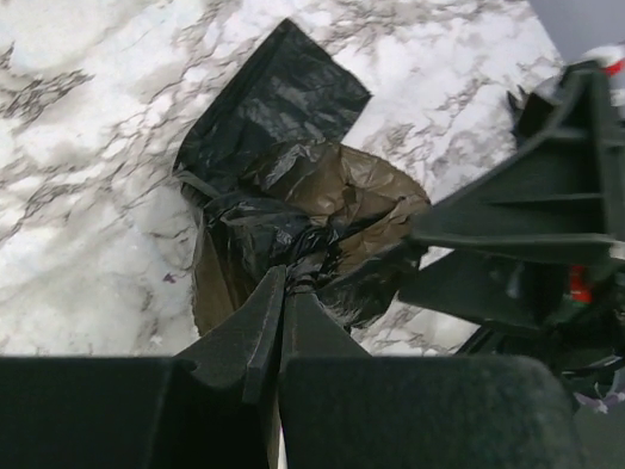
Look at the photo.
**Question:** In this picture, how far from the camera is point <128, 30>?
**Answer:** 15.0 inches

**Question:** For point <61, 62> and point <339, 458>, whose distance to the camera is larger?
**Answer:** Point <61, 62>

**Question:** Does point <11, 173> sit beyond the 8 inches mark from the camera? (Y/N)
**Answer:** Y

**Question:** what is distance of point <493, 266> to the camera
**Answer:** 10.7 inches

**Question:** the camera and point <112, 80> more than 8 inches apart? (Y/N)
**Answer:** Y

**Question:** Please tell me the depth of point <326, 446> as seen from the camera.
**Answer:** 1.2 inches

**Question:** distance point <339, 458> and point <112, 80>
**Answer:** 15.7 inches

